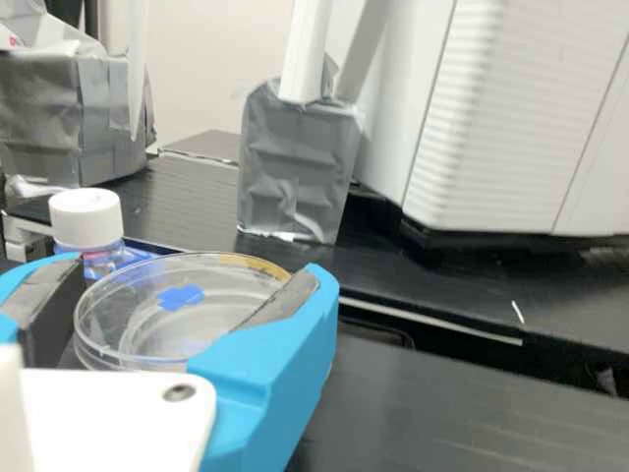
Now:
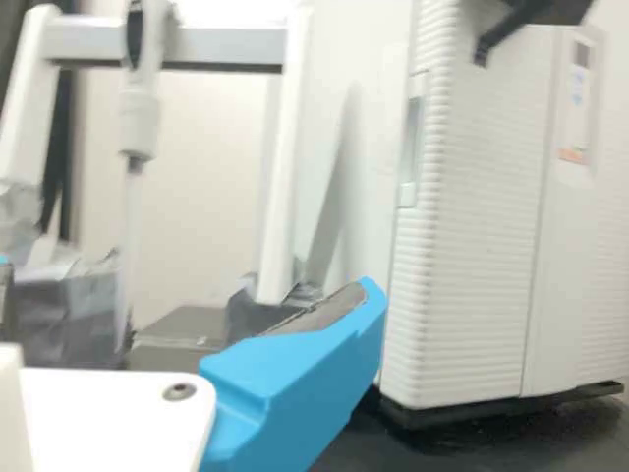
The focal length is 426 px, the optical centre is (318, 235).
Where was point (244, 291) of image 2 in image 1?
[266, 87]
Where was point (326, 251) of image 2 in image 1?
[364, 61]
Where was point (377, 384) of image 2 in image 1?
[399, 206]
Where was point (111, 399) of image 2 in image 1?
on the gripper
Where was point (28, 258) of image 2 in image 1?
[37, 37]
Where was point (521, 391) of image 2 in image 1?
[553, 229]
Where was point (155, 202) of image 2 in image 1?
[182, 16]
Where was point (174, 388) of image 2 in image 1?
on the gripper
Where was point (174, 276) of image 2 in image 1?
[203, 105]
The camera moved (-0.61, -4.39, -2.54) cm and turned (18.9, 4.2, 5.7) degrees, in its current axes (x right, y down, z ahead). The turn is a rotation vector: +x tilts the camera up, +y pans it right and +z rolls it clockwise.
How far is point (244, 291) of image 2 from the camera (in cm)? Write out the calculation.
Match in image 1: (266, 87)
Lens distortion: small
Without the rotation = (266, 87) rotated by (-18.9, -4.2, -5.7) degrees = (230, 239)
Shift in y = 239 - 291 = -52 px
Pixels from centre = 239 - 235 = 4 px
Depth = (focal length * move down - pixels from centre * move ahead) / shift = (426 * (-4.39) - 4 * (-2.54)) / (-52) = (-1870.14 - (-10.16)) / (-52) = -1859.98 / (-52) = 35.8 cm
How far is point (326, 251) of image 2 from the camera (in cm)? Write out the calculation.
Match in image 1: (364, 61)
Lens distortion: small
Without the rotation = (364, 61) rotated by (-18.9, -4.2, -5.7) degrees = (321, 209)
Shift in y = 209 - 251 = -42 px
Pixels from centre = 209 - 235 = -26 px
Depth = (focal length * move down - pixels from centre * move ahead) / shift = (426 * (-4.39) - (-26) * (-2.54)) / (-42) = (-1870.14 - 66.04) / (-42) = -1936.18 / (-42) = 46.1 cm
